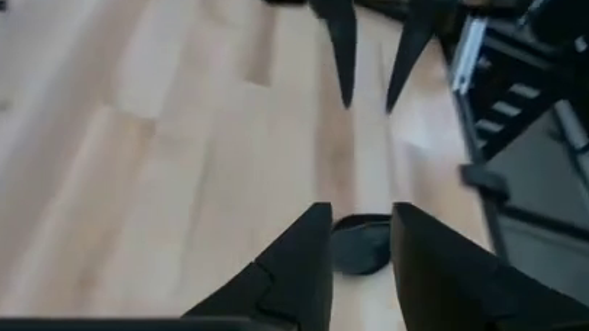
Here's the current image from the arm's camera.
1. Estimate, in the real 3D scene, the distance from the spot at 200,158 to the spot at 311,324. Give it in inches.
Roughly 12.8 in.
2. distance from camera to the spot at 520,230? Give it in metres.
Roughly 1.831 m.
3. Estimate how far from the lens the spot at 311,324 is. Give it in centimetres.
Roughly 6.6 cm.
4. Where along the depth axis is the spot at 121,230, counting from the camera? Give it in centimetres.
Roughly 32.1 cm.
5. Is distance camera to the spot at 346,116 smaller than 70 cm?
Yes.
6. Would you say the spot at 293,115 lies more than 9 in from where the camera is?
Yes.
